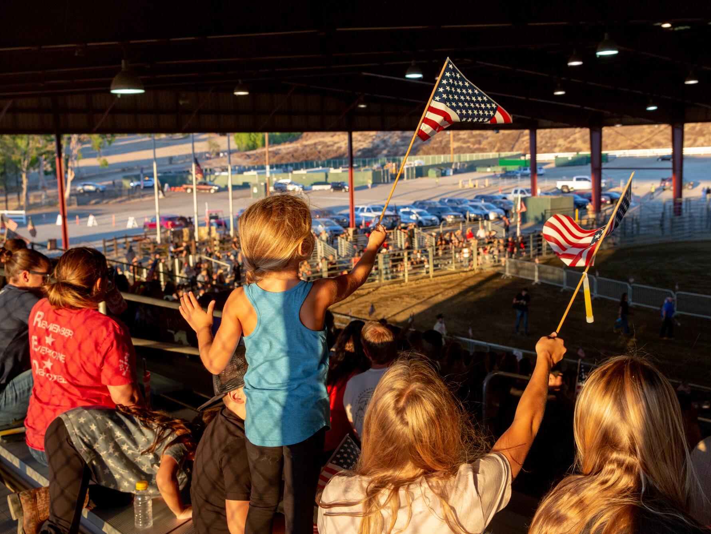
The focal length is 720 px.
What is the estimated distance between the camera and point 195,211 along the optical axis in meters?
34.1

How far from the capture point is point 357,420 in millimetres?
3404

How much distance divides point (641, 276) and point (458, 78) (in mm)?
23127

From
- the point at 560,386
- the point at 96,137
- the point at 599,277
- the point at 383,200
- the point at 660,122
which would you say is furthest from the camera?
the point at 96,137

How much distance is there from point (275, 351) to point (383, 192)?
6418 centimetres

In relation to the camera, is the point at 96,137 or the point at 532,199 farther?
the point at 96,137

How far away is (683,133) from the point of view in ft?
104

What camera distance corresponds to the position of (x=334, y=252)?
91.5ft

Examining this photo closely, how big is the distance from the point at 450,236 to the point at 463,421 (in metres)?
26.9

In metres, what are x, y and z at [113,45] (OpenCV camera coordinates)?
(-3.63, -3.31, 10.80)

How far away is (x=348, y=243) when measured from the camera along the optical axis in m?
29.2

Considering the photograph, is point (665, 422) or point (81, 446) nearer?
point (665, 422)

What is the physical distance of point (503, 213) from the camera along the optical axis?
44.2 meters

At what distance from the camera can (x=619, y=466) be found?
1901 mm

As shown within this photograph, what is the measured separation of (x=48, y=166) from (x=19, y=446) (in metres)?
76.8

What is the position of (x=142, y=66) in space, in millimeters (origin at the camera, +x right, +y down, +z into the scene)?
(-3908, -3675, 13227)

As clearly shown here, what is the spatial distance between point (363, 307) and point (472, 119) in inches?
734

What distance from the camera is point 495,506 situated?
211cm

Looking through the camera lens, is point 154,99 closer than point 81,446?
No

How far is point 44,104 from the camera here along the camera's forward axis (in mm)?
23270

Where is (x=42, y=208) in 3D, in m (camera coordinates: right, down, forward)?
(-29.09, -5.43, 67.18)

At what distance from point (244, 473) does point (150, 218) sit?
5479cm

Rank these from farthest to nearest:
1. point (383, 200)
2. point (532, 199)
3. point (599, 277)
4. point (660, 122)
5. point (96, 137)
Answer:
1. point (96, 137)
2. point (383, 200)
3. point (532, 199)
4. point (660, 122)
5. point (599, 277)
